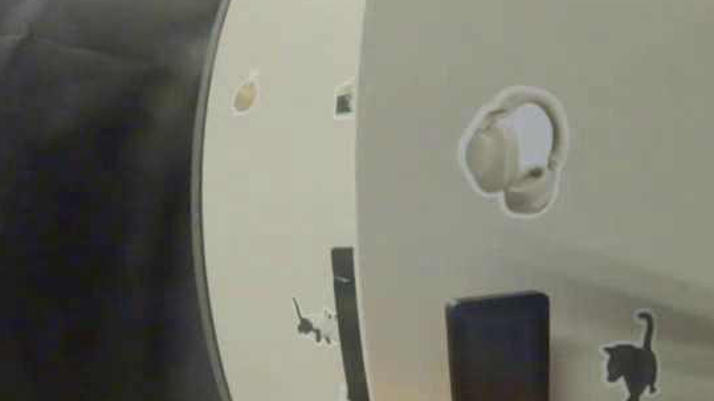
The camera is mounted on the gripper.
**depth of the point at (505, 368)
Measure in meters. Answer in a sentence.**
From the lens, the point at (505, 368) is about 0.117 metres away.

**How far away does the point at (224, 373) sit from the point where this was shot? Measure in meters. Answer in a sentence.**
Seen from the camera, the point at (224, 373) lies at a depth of 0.481 metres.

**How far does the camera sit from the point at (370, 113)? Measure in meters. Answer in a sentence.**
The camera depth at the point at (370, 113) is 0.180 metres.

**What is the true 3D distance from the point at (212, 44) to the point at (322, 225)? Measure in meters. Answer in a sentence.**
Measured in 3D, the distance from the point at (212, 44) to the point at (322, 225) is 0.308 metres.

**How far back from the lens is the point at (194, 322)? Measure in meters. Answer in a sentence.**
Along the camera's viewing axis, the point at (194, 322) is 0.958 metres out.

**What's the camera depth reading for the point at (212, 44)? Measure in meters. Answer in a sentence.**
In camera coordinates, the point at (212, 44) has a depth of 0.475 metres.

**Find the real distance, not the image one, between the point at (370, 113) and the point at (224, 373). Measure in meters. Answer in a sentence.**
The point at (370, 113) and the point at (224, 373) are 0.448 metres apart.

